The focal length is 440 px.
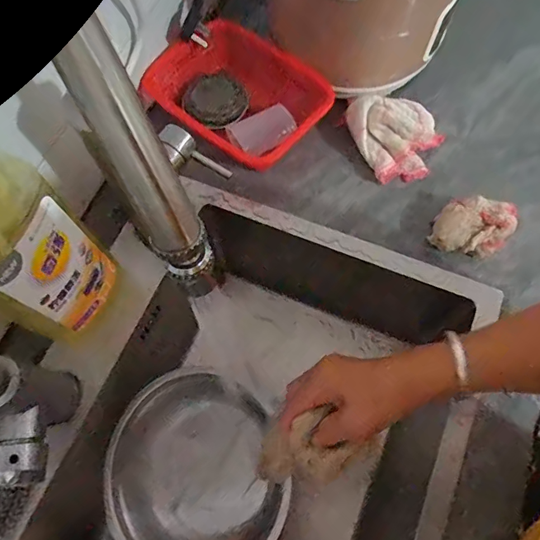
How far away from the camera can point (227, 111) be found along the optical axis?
1.865 ft

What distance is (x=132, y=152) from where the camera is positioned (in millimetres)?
162

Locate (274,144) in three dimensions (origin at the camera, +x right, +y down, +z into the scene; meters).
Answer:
(0.006, -0.151, 0.532)

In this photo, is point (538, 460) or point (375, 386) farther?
point (538, 460)

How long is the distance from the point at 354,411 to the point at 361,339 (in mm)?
299

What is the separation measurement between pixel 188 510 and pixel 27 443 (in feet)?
0.683

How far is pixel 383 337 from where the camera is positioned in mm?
659

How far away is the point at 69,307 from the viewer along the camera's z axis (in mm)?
410

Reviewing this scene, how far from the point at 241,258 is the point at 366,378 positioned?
0.343 m

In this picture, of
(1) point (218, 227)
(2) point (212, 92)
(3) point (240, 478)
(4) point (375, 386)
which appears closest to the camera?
(4) point (375, 386)

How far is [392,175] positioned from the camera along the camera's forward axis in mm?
540

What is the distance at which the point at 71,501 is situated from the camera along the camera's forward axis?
1.735 feet

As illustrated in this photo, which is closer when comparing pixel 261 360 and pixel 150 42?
pixel 150 42

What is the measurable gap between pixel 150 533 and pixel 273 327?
12.38 inches

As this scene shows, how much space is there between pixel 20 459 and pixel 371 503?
0.445 metres

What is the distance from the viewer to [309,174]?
54.6cm

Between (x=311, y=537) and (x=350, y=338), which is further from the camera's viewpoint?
(x=350, y=338)

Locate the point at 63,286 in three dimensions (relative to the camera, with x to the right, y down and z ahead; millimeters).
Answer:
(-178, 14, 382)

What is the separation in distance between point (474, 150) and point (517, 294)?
7.57 inches

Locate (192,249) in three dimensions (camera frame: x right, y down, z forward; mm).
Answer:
(-34, -9, 193)

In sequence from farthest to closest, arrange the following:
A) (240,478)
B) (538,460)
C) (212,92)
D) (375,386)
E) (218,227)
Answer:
(218,227) > (212,92) > (240,478) > (538,460) > (375,386)

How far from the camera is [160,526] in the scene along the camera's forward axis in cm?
47.8
